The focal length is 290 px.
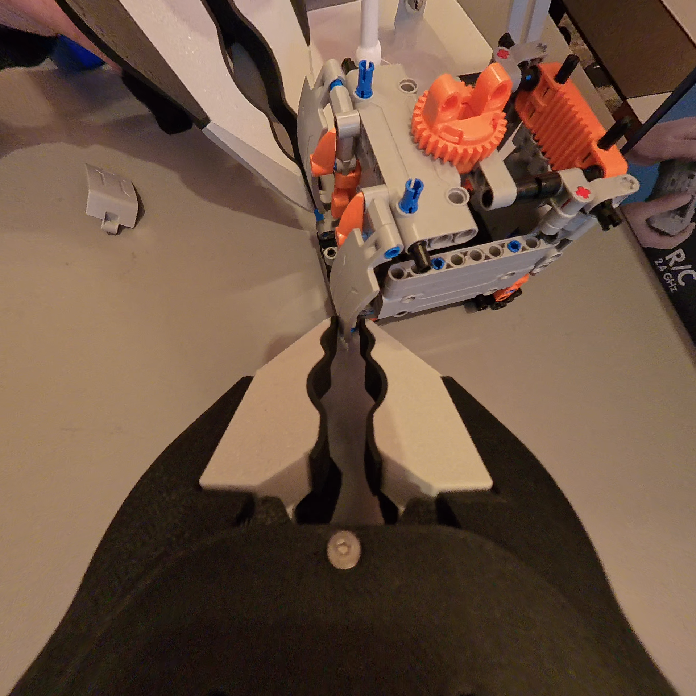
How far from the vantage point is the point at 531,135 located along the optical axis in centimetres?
11.5

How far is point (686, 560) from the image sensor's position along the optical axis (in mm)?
150

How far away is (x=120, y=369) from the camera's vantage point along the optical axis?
169 mm

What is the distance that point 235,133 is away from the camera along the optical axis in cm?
13.0

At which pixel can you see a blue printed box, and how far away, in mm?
(674, 271), 184 mm

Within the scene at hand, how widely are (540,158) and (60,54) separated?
346 mm

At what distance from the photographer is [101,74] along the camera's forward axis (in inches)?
9.02

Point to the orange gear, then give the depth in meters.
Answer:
(459,120), 0.093 meters

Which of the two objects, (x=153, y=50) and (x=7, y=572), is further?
(x=7, y=572)

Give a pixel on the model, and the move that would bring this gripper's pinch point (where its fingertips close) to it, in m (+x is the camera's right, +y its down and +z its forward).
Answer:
(433, 181), offset (0.026, -0.037, -0.062)

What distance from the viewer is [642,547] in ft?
0.496

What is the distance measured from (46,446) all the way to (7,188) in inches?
7.11

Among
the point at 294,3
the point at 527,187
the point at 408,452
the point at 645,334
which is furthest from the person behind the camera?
the point at 645,334

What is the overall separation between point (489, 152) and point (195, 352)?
16.9 centimetres

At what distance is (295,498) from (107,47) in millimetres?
162

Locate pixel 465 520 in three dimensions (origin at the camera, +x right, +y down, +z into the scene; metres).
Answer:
(0.023, 0.034, 0.057)

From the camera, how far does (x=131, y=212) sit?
0.614 ft

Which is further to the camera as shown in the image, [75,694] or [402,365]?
[402,365]

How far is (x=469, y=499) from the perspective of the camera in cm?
6.1

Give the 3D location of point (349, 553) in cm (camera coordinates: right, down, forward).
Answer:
(0.0, 3.7, 5.3)
